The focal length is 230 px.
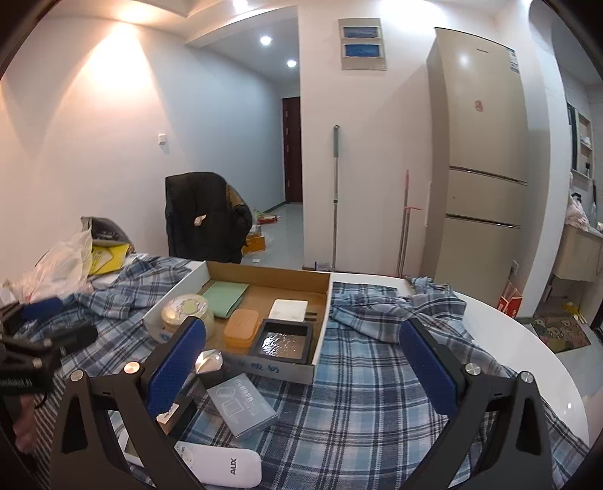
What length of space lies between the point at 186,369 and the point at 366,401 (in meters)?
0.20

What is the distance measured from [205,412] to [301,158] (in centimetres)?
440.4

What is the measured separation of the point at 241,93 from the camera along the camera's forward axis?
2634 mm

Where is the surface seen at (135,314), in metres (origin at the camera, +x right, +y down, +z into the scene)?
(-0.293, 0.112, 0.323)

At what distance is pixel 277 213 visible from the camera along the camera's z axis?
12.816 feet

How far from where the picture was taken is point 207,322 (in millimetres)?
277

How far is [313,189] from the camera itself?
1672mm

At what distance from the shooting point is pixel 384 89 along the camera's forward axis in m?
1.23

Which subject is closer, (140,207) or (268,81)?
(140,207)

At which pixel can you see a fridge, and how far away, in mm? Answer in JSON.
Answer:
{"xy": [482, 170], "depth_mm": 836}

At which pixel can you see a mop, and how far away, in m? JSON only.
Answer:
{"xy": [335, 196], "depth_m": 1.613}

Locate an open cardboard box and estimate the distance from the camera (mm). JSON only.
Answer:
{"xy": [264, 368], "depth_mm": 225}

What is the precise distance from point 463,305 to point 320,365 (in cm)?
23.0

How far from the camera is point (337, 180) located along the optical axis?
1592 mm

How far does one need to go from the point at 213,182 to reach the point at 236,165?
162.4 cm

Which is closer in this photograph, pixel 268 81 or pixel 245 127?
pixel 245 127

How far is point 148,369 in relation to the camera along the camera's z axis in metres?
0.06

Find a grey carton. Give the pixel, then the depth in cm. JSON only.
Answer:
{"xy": [241, 409], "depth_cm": 17.5}

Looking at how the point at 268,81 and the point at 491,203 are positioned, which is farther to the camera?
the point at 268,81

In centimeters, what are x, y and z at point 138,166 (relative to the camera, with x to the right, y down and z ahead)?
(-134.3, -70.6, 147.7)

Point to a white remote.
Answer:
(222, 466)

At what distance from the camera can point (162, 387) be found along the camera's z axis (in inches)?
2.42
